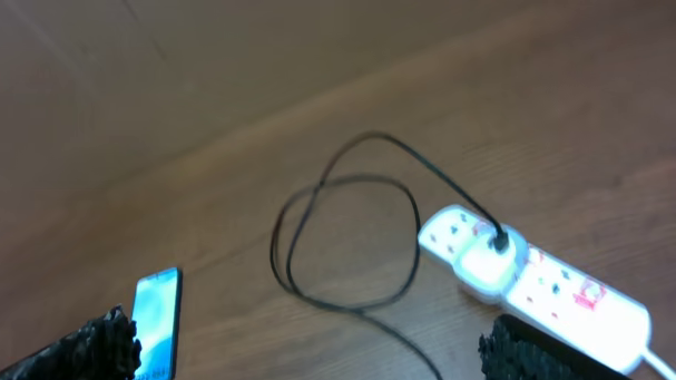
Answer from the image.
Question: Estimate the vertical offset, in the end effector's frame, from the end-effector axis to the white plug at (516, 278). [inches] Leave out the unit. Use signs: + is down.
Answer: 5.4

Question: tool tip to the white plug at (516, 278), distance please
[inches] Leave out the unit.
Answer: 12.3

